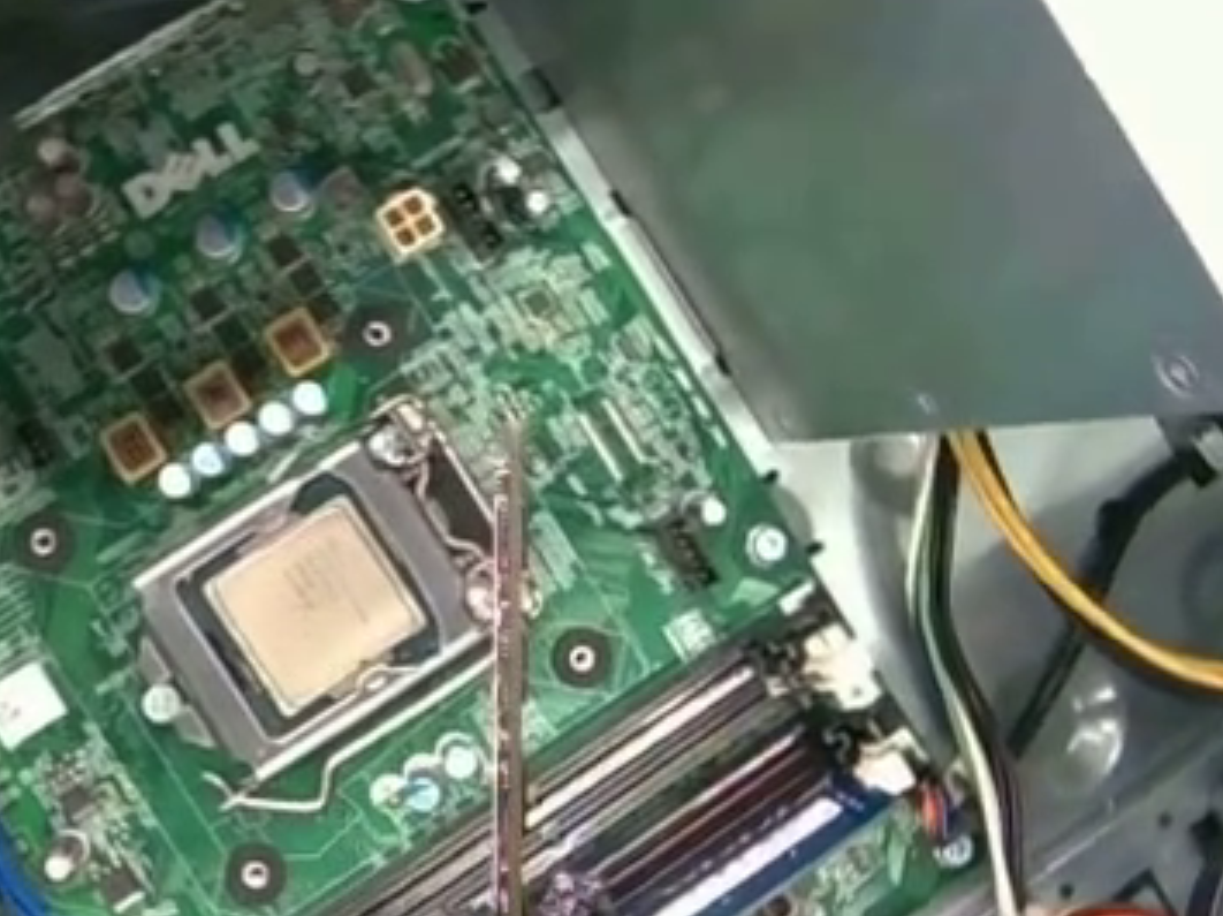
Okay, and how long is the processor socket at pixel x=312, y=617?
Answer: The maximum extent of the processor socket at pixel x=312, y=617 is roughly 0.067m.
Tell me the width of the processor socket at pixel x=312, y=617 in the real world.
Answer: The estimated width of the processor socket at pixel x=312, y=617 is 0.047m.
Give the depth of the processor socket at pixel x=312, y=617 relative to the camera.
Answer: The estimated depth of the processor socket at pixel x=312, y=617 from the camera is 0.258m.
